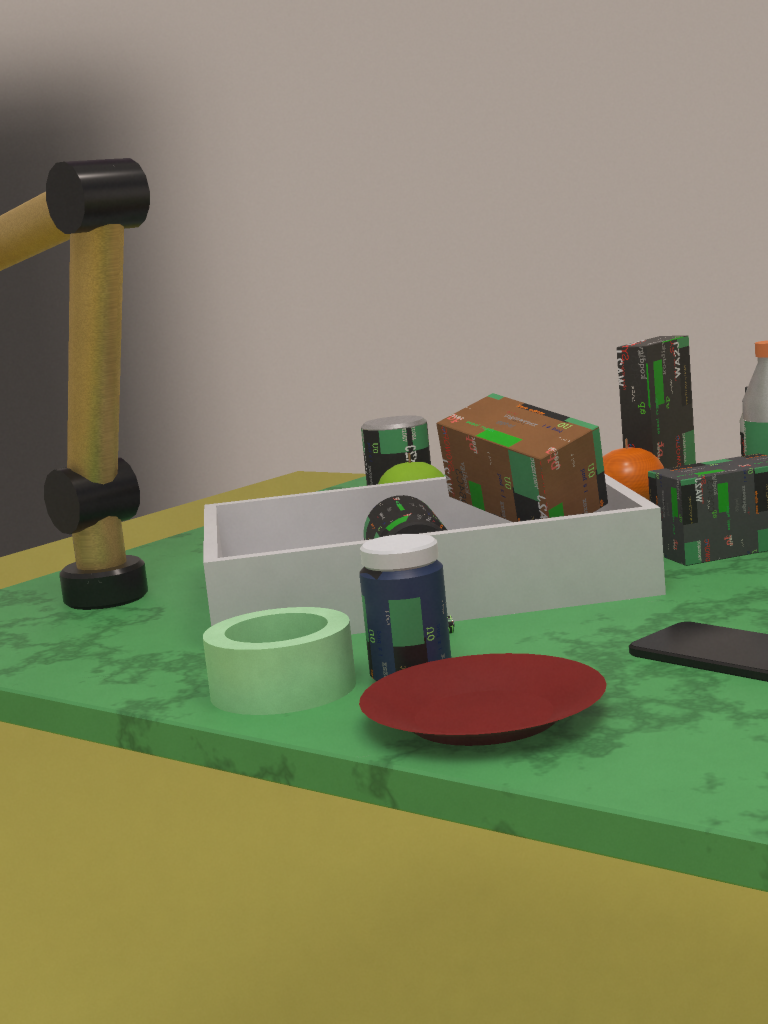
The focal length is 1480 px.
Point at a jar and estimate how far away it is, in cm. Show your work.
Pixel: (403, 603)
Edges: (397, 535), (411, 666)
Size in pixels = sqrt((411 - 397)^2 + (666 - 535)^2) = 132 px
True size ≈ 9.5 cm
Distance from the camera = focal length * true size / size in pixels = 1480 * 9.5 / 132 = 106.5 cm
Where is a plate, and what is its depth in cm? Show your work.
Pixel: (483, 697)
Edges: (361, 709), (605, 689)
Size in pixels = sqrt((605 - 361)^2 + (709 - 689)^2) = 245 px
True size ≈ 15.9 cm
Distance from the camera = focal length * true size / size in pixels = 1480 * 15.9 / 245 = 96.0 cm
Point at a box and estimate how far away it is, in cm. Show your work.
Pixel: (712, 508)
Edges: (706, 462), (721, 559)
Size in pixels = sqrt((721 - 706)^2 + (559 - 462)^2) = 98 px
True size ≈ 9.1 cm
Distance from the camera = focal length * true size / size in pixels = 1480 * 9.1 / 98 = 137.4 cm
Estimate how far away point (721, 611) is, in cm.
118.1
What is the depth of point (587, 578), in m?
1.235
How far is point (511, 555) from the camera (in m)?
1.224
